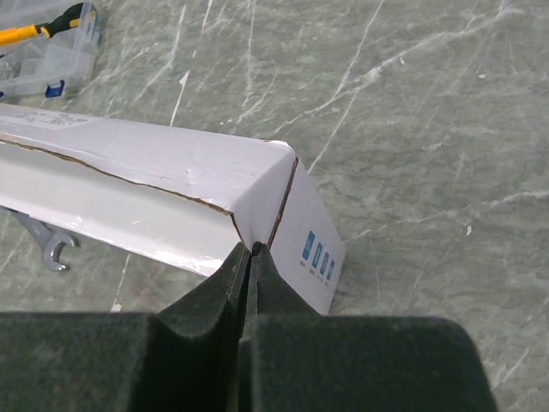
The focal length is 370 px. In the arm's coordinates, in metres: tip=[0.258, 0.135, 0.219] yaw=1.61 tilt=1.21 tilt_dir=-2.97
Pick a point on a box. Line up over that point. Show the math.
Box: at (171, 209)
Going straight down, the gripper lands at: (327, 288)
Error right in the image: about -0.041 m
Error up in the image: about 0.023 m
Image right, in the arm's axes = (cos(yaw), sin(yaw)) = (cos(1.61), sin(1.61)) = (-0.039, 0.999)
Image up, in the arm's axes = (-sin(yaw), cos(yaw)) = (-0.999, -0.039)
Move = error right * image right + error up * image up = -0.041 * (-0.039, 0.999) + 0.023 * (-0.999, -0.039) = (-0.021, -0.042) m
Target = tip + move = (0.258, 0.135) + (-0.021, -0.042) = (0.237, 0.093) m
Distance to move = sqrt((-0.021)^2 + (-0.042)^2) = 0.047 m
Lined up to begin with (within 0.02 m)? 0.047 >= 0.02, so no
